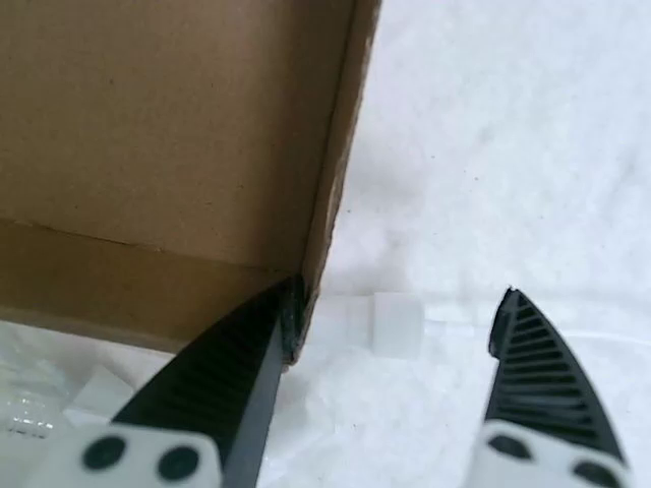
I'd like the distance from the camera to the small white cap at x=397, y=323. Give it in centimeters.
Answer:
17.1 centimeters
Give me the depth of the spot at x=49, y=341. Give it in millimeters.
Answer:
177 millimeters
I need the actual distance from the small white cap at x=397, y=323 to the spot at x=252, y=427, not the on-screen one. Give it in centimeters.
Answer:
8.8 centimeters
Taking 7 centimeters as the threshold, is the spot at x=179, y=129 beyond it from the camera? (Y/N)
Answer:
Y
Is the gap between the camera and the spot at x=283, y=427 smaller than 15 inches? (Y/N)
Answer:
Y
